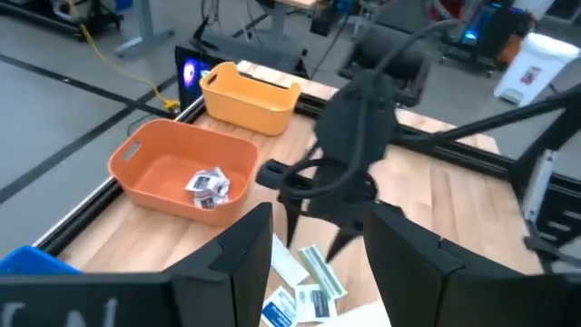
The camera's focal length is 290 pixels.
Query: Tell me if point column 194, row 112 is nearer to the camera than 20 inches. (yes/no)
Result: No
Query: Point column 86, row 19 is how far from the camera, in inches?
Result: 92.8 inches, roughly.
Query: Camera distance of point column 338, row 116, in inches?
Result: Roughly 9.6 inches.
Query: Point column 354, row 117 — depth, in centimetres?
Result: About 24.1 centimetres.
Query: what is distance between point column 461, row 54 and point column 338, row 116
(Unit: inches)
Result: Roughly 156.3 inches.
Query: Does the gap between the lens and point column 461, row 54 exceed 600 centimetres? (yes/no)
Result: No
